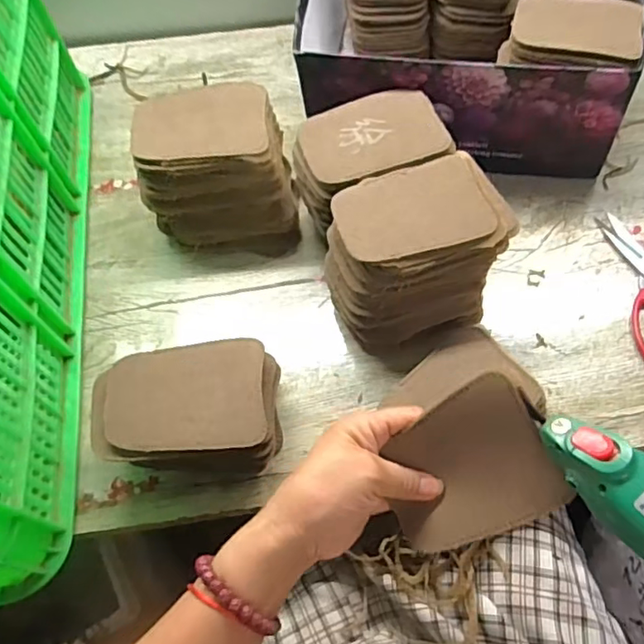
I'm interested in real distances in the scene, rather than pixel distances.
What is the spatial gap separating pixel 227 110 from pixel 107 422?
302 millimetres

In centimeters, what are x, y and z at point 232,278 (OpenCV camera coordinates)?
(-8.4, -3.8, 59.3)

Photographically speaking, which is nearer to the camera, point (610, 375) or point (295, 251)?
point (610, 375)

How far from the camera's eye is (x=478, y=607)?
1.429 feet

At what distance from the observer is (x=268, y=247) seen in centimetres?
60.8

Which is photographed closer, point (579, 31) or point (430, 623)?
point (430, 623)

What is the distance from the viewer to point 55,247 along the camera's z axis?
1.928ft

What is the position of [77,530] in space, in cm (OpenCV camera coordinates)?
(-19.2, 16.8, 46.5)

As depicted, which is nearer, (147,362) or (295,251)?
(147,362)

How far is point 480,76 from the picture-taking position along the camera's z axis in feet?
1.748

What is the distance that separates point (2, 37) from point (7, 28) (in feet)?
0.060

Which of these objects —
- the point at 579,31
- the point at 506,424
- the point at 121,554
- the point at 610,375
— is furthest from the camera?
the point at 121,554

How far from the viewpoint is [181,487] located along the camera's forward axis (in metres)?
0.479

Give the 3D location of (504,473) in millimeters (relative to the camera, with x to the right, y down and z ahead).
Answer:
(109, 90, 318)

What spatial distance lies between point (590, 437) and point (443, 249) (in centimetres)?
21.3

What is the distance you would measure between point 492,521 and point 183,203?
40.0cm

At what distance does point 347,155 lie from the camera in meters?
0.516

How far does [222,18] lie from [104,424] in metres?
0.583

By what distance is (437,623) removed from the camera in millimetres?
427

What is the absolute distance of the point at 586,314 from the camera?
1.685ft

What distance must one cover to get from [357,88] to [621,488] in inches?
17.35

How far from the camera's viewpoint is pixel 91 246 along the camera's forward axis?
0.634 metres

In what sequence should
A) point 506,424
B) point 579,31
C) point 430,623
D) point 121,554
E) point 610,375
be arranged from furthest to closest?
point 121,554 → point 579,31 → point 610,375 → point 430,623 → point 506,424
